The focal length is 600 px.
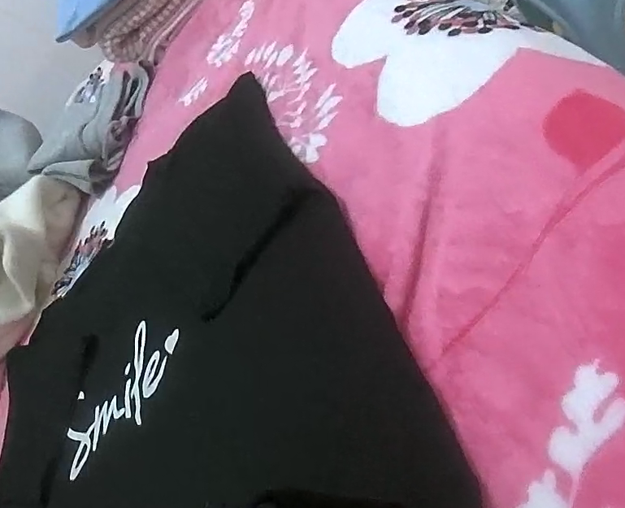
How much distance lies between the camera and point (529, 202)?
0.827ft

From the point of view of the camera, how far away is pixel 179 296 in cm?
43.6

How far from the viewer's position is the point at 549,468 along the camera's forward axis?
0.188m

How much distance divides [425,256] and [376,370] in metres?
0.059

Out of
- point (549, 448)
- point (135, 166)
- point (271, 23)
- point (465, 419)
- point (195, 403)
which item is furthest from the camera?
point (135, 166)

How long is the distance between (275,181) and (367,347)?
0.160m

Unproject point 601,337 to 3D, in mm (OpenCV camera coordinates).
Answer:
(103, 25, 198)

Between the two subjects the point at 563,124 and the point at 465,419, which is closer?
the point at 465,419

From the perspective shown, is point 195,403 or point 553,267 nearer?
point 553,267

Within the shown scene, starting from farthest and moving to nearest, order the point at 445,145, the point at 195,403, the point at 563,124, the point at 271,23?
the point at 271,23 > the point at 195,403 > the point at 445,145 > the point at 563,124

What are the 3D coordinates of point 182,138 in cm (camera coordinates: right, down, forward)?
(-11.7, -10.9, 55.2)

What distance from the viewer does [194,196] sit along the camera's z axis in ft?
1.575

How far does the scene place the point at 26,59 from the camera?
1.664m

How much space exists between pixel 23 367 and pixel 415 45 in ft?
1.648

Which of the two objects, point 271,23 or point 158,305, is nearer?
point 158,305

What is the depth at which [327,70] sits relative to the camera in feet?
1.428

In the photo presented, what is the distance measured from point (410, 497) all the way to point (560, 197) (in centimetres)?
13.6

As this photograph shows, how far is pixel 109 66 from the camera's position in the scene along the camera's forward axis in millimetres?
1048

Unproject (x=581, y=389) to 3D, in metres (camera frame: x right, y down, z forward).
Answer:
(0.095, 0.043, 0.194)

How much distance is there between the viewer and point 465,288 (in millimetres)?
256

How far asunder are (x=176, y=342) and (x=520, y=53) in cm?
28.8

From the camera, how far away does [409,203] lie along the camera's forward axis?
303 millimetres

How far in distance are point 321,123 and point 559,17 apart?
1.734 feet
